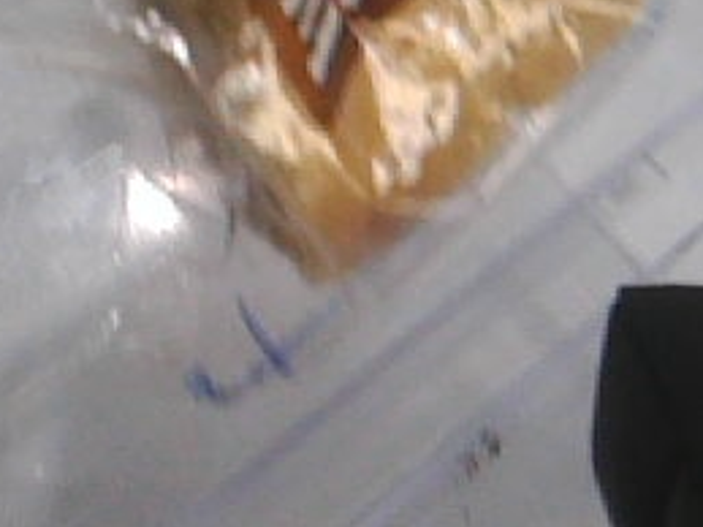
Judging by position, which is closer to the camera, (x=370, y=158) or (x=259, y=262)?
(x=370, y=158)

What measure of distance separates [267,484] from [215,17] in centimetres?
16.3

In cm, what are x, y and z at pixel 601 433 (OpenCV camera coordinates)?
(2.0, 1.4, 11.4)

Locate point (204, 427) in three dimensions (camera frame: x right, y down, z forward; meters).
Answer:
(-0.033, 0.036, 0.308)

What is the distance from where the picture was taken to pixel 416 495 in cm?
30.8

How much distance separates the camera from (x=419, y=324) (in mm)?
325

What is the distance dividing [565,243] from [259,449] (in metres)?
0.092

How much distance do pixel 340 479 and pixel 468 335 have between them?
0.152 ft

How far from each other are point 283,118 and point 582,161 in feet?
0.636

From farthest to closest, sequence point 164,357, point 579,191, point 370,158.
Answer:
point 579,191 > point 164,357 > point 370,158

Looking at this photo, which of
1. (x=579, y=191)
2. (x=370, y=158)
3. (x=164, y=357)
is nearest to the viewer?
(x=370, y=158)

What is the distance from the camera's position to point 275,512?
302mm

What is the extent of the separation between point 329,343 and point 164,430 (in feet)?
0.142

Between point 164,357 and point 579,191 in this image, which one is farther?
point 579,191

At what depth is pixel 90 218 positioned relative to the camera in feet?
1.066

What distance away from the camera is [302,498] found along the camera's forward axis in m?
0.305

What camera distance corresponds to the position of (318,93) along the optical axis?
0.543ft

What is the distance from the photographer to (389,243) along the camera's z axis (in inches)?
7.61

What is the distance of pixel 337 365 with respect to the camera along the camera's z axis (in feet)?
1.043

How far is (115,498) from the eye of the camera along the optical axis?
29.9 cm

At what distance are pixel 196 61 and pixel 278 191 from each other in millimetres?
21

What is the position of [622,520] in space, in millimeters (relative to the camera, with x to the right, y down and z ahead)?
(21, 19, 109)

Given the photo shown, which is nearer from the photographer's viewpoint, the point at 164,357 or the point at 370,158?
the point at 370,158
